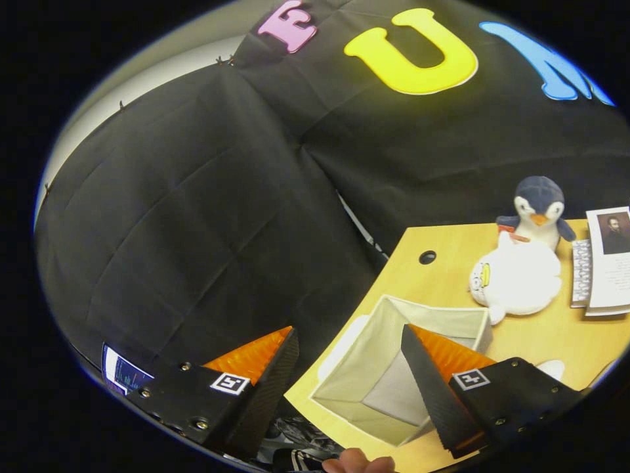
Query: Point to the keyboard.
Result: The camera can't see the keyboard from here.
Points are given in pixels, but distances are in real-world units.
Query: Tell me how far it is between the spot at (323, 148) and the spot at (245, 137).
Result: 0.365m.
Query: Point to the storage box, then give the depth in meters.
Result: (382, 375), 0.336m
Query: Quick check: how far is the spot at (321, 119) from the spot at (371, 274)?
Result: 0.900m.
